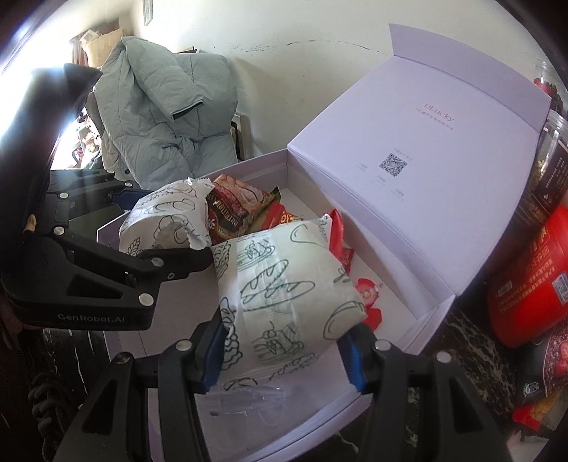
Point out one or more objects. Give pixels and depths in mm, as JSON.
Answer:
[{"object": "pale green padded jacket", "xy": [167, 117], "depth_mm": 495}]

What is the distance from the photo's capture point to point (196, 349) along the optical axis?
0.07 meters

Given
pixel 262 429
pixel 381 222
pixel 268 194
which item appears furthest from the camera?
pixel 268 194

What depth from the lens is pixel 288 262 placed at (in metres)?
0.10

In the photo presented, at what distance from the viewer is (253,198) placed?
0.19 m

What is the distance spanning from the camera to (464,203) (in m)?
0.13

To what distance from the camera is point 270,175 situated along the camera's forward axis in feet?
0.80

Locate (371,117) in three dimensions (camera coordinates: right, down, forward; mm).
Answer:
(93, -133, 184)

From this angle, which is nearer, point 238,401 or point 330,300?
point 330,300

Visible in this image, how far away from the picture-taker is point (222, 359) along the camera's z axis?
8.4 centimetres

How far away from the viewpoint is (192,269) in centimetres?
12.7

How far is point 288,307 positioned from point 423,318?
137mm

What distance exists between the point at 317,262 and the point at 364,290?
0.265 feet

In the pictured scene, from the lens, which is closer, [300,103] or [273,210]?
[273,210]

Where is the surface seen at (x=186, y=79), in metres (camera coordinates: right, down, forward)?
(-0.293, -0.513, 0.477)

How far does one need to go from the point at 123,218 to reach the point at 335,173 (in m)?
0.21

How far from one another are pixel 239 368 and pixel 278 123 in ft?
2.21

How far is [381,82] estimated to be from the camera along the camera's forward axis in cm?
18.6
